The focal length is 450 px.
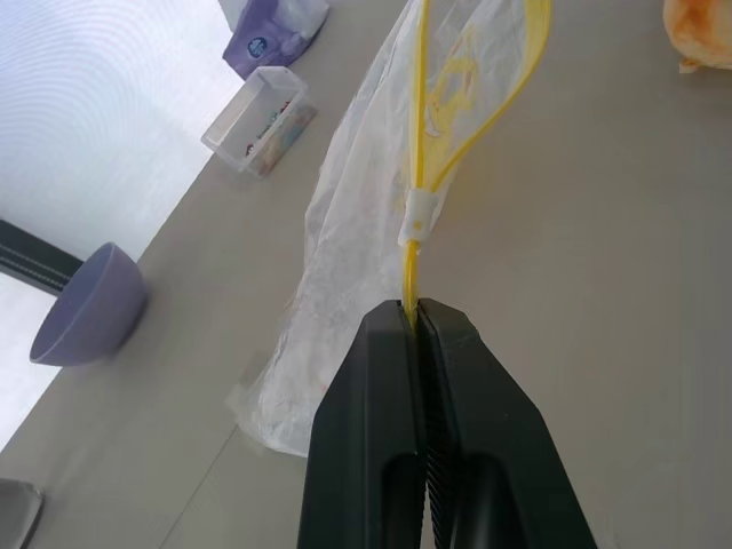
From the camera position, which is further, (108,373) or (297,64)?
(297,64)

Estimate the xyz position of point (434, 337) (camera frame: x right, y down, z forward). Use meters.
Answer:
(0.012, 0.010, 0.078)

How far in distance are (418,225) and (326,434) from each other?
5.1 cm

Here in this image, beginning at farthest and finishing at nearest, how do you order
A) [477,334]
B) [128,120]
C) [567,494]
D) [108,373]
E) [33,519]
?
[128,120]
[108,373]
[33,519]
[477,334]
[567,494]

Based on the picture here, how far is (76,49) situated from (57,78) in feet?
0.166

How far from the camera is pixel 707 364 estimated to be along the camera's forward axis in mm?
120

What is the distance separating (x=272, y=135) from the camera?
16.64 inches

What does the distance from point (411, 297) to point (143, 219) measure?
801mm

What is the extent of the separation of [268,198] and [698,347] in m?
0.340

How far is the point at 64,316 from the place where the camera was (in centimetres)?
50.6

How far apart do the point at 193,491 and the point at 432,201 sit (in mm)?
227

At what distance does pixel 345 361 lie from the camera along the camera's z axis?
7.5 centimetres

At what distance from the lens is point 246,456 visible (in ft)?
0.759

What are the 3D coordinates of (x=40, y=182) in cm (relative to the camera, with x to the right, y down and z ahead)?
(-50.4, -15.0, 70.1)

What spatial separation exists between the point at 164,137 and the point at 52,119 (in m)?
0.158

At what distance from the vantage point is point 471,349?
7.5 cm

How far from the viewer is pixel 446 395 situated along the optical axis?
0.067 metres

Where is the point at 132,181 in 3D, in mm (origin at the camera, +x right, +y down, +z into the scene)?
(-390, -164, 761)

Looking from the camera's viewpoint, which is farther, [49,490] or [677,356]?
[49,490]

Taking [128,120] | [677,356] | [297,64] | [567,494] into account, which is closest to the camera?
[567,494]

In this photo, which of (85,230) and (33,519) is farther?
(85,230)

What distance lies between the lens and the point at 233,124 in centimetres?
49.0

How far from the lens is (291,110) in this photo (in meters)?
0.419
